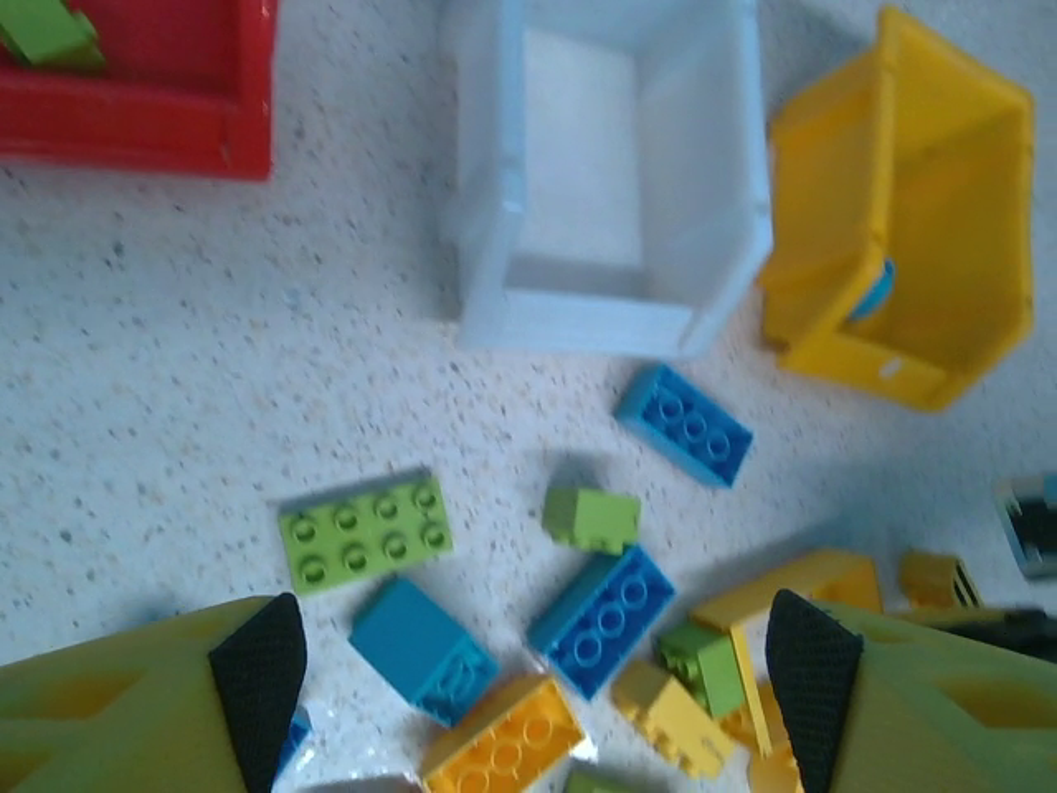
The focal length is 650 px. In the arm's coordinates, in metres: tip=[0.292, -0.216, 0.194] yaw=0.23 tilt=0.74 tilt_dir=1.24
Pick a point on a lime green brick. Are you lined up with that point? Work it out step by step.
Lime green brick: at (585, 519)
Where the gripper would land, going straight down: (343, 539)
Error right in the picture ≈ 0.094 m
Error up in the picture ≈ 0.008 m
Picture right, in the arm's axes = (cos(yaw), sin(yaw)) = (cos(0.23), sin(0.23)) = (0.974, 0.228)
Picture up, in the arm's axes = (-sin(yaw), cos(yaw)) = (-0.228, 0.974)
Move = error right * picture right + error up * picture up = 0.094 * (0.974, 0.228) + 0.008 * (-0.228, 0.974) = (0.090, 0.029) m
Target = tip + move = (0.292, -0.216) + (0.090, 0.029) = (0.382, -0.187) m
Length of the move = sqrt(0.090^2 + 0.029^2) = 0.095 m
Lined up (within 0.02 m)? 0.095 >= 0.02, so no
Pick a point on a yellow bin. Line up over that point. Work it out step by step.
Yellow bin: at (915, 207)
Where the gripper would land, going straight down: (343, 539)
Error right in the picture ≈ 0.341 m
Error up in the picture ≈ 0.196 m
Picture right, in the arm's axes = (cos(yaw), sin(yaw)) = (cos(0.23), sin(0.23)) = (0.974, 0.228)
Picture up, in the arm's axes = (-sin(yaw), cos(yaw)) = (-0.228, 0.974)
Move = error right * picture right + error up * picture up = 0.341 * (0.974, 0.228) + 0.196 * (-0.228, 0.974) = (0.287, 0.269) m
Target = tip + move = (0.292, -0.216) + (0.287, 0.269) = (0.579, 0.053) m
Length of the move = sqrt(0.287^2 + 0.269^2) = 0.393 m
Lined up already (within 0.02 m)? 0.393 >= 0.02, so no
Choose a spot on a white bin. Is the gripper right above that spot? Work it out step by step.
White bin: at (606, 222)
Where the gripper would land, going straight down: (343, 539)
Error right in the picture ≈ 0.122 m
Error up in the picture ≈ 0.152 m
Picture right, in the arm's axes = (cos(yaw), sin(yaw)) = (cos(0.23), sin(0.23)) = (0.974, 0.228)
Picture up, in the arm's axes = (-sin(yaw), cos(yaw)) = (-0.228, 0.974)
Move = error right * picture right + error up * picture up = 0.122 * (0.974, 0.228) + 0.152 * (-0.228, 0.974) = (0.084, 0.176) m
Target = tip + move = (0.292, -0.216) + (0.084, 0.176) = (0.376, -0.040) m
Length of the move = sqrt(0.084^2 + 0.176^2) = 0.195 m
Lined up (within 0.02 m)? 0.195 >= 0.02, so no
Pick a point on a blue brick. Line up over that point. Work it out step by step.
Blue brick: at (588, 631)
Where the gripper would land, going straight down: (343, 539)
Error right in the picture ≈ 0.101 m
Error up in the picture ≈ -0.041 m
Picture right, in the arm's axes = (cos(yaw), sin(yaw)) = (cos(0.23), sin(0.23)) = (0.974, 0.228)
Picture up, in the arm's axes = (-sin(yaw), cos(yaw)) = (-0.228, 0.974)
Move = error right * picture right + error up * picture up = 0.101 * (0.974, 0.228) + (-0.041) * (-0.228, 0.974) = (0.108, -0.017) m
Target = tip + move = (0.292, -0.216) + (0.108, -0.017) = (0.400, -0.233) m
Length of the move = sqrt(0.108^2 + (-0.017)^2) = 0.109 m
Lined up already (within 0.02 m)? 0.109 >= 0.02, so no
